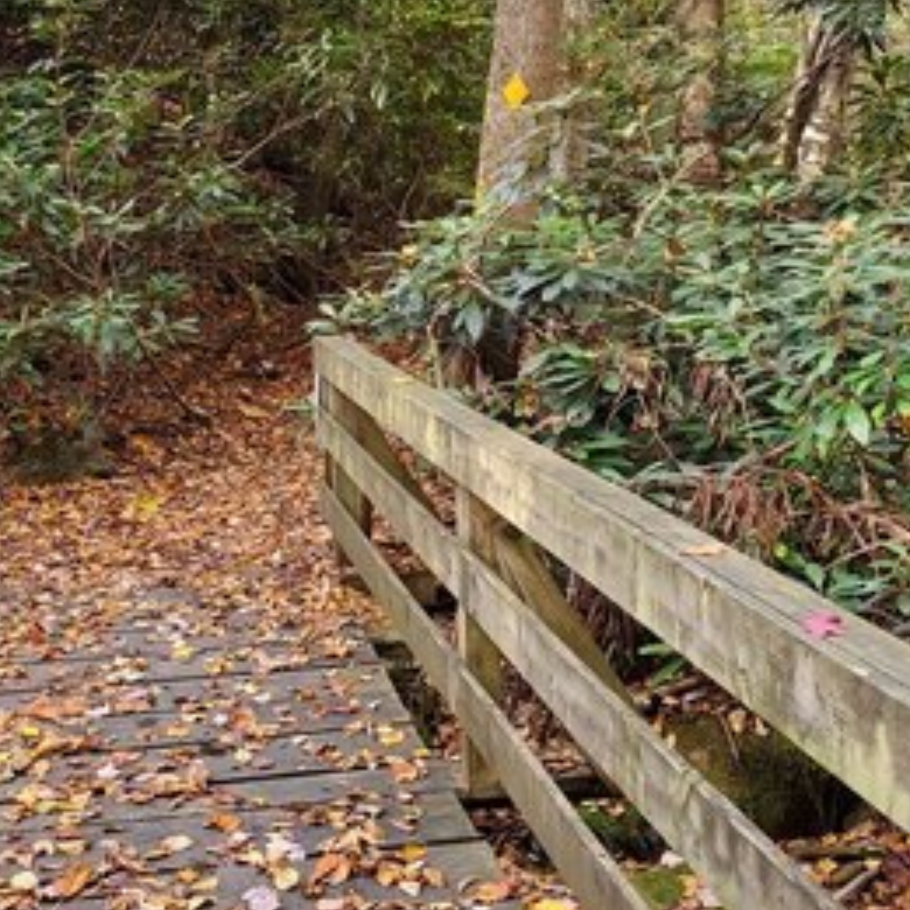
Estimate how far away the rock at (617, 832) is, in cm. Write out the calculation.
Opposite edges: (591, 801), (648, 862)
Physical size ≈ 27.7 cm
Size in the image = √((648 − 591)² + (862 − 801)²) = 83 px
Focal length ≈ 1510 px
Depth = focal length × physical size / size in the image = 1510 × 27.7 / 83 = 503.9 cm
